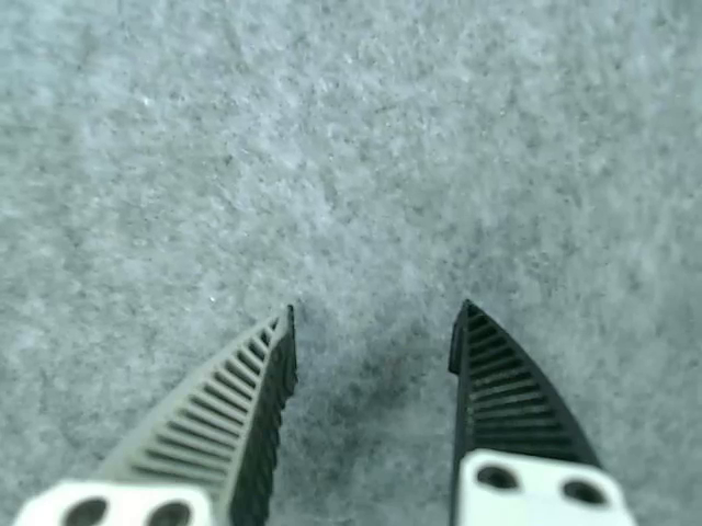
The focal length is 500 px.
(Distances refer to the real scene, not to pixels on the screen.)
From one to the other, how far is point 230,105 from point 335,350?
2.16 inches

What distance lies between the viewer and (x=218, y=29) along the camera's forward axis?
9.1 centimetres

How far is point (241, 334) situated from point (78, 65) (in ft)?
0.189

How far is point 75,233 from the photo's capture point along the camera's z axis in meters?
0.096

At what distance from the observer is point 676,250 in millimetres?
115

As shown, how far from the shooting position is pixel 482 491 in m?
0.069

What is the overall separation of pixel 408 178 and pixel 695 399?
9.3 centimetres

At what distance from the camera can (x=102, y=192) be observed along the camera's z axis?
0.313 feet

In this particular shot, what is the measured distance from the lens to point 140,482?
7.2 centimetres

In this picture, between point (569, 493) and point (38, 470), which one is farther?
point (38, 470)

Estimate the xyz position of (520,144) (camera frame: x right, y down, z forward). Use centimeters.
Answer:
(3.8, -2.4, 10.4)

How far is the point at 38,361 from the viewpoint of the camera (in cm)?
9.9

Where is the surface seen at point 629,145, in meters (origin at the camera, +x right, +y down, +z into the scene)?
(0.062, -0.025, 0.108)

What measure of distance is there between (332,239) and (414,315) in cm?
2.5

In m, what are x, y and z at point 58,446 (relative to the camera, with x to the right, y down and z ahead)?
(-0.058, 0.038, 0.103)

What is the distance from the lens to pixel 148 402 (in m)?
0.104

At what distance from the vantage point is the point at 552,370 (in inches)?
4.61

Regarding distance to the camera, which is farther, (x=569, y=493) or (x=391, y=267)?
(x=391, y=267)

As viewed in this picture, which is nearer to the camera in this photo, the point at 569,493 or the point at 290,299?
the point at 569,493

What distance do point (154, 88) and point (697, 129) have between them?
11.3cm
